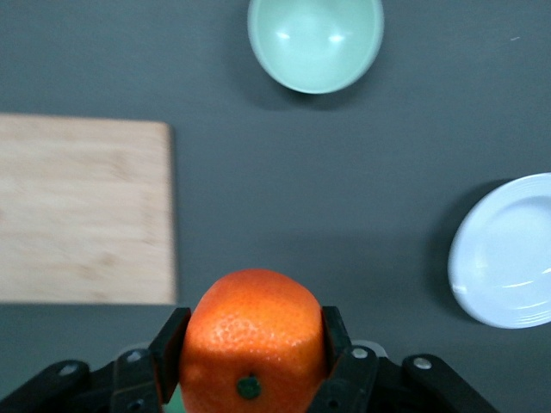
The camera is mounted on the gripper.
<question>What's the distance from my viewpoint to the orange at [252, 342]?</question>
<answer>13.0 centimetres</answer>
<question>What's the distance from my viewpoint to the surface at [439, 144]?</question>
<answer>43.4 centimetres</answer>
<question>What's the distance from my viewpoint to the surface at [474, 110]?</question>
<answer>42.6 centimetres</answer>
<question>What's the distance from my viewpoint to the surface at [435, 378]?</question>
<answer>9.9 centimetres</answer>
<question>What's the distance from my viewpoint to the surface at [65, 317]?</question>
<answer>46.0 centimetres</answer>
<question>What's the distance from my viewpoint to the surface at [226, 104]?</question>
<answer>40.7 centimetres</answer>
